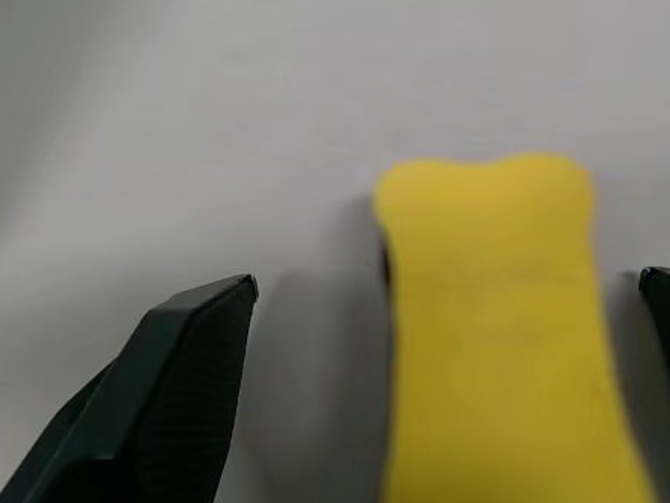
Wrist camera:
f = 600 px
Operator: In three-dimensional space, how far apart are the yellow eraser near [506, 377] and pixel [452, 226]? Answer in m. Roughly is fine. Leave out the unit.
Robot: 0.03
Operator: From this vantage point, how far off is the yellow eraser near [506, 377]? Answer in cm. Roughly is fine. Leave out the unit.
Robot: 8
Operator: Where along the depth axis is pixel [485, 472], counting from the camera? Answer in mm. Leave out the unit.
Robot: 75
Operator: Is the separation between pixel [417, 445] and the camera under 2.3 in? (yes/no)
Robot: No
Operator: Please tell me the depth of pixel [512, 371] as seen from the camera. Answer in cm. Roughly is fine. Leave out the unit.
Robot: 8
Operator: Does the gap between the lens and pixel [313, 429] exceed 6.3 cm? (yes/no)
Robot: Yes
